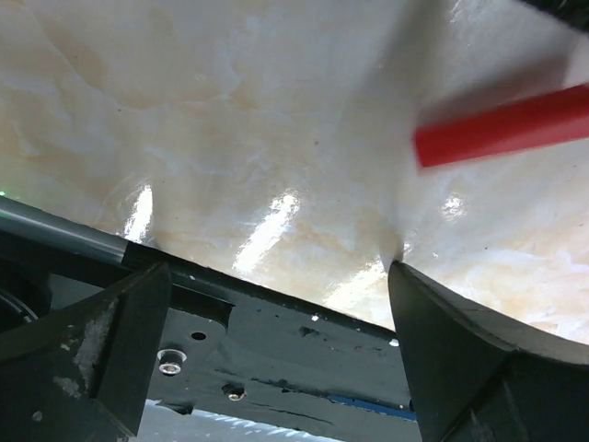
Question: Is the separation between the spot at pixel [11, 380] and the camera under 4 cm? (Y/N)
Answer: N

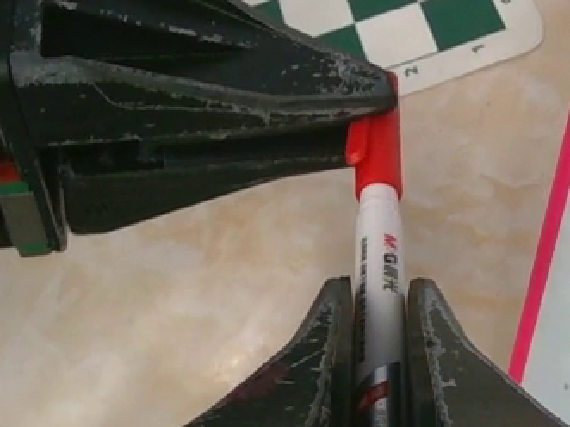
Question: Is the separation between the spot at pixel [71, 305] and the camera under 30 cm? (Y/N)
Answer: N

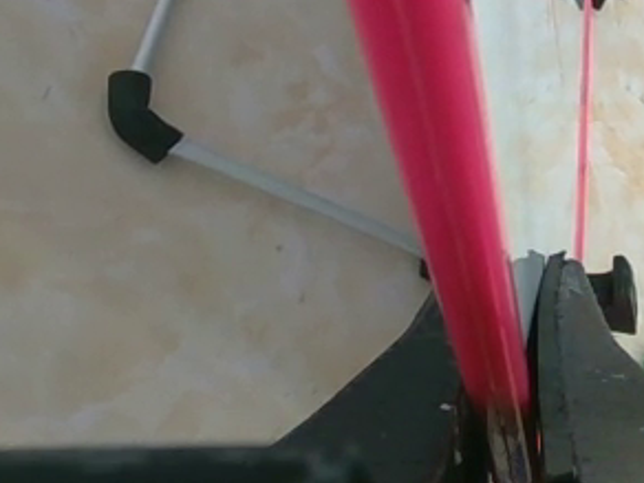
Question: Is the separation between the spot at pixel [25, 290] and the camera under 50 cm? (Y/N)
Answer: Y

